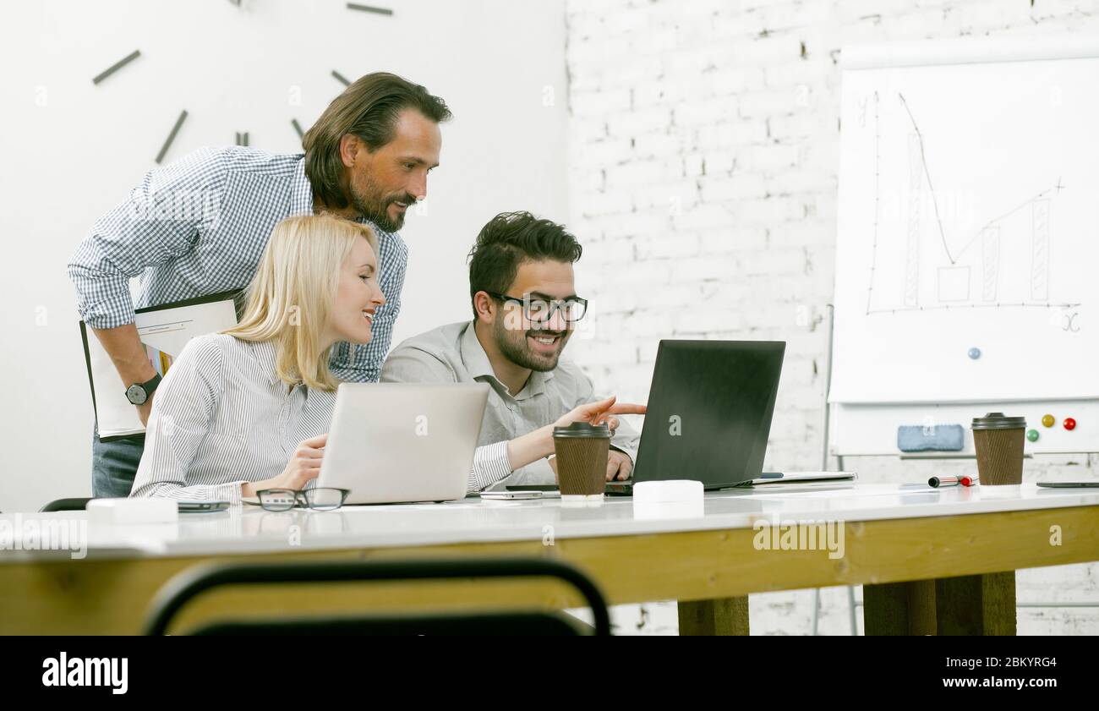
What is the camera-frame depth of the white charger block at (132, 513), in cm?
394.7
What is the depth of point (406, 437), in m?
4.305
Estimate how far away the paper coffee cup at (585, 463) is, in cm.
425.0
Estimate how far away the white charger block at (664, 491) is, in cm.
413.4
